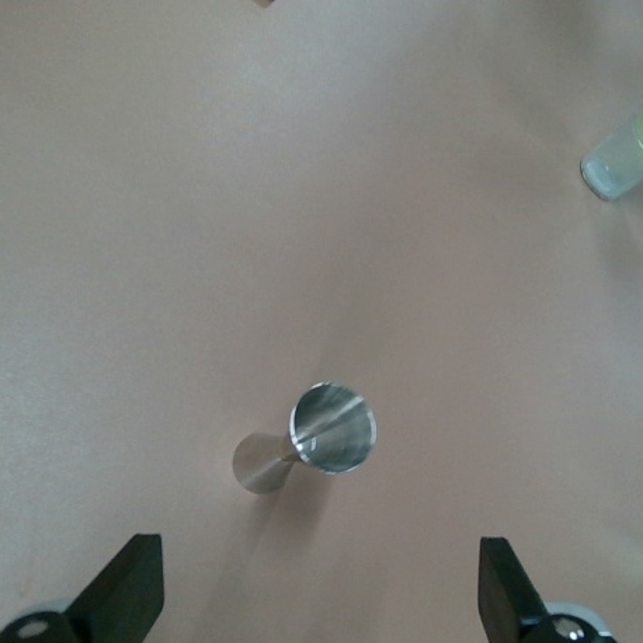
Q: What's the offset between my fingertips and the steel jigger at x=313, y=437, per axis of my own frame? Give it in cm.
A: 1.2 cm to the left, 0.4 cm up and 11.4 cm forward from the fingertips.
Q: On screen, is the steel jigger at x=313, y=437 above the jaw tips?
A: Yes.
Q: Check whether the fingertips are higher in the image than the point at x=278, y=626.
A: Yes.
